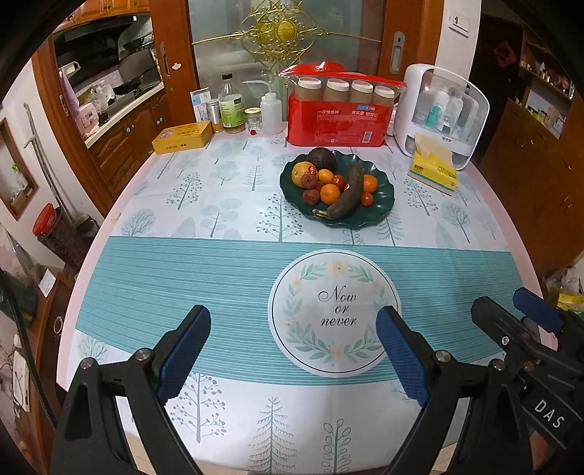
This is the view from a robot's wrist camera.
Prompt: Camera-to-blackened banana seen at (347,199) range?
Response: ~392 millimeters

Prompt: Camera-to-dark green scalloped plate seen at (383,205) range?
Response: ~420 millimeters

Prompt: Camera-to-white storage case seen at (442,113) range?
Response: ~465 millimeters

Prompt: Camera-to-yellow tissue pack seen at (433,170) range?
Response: ~455 millimeters

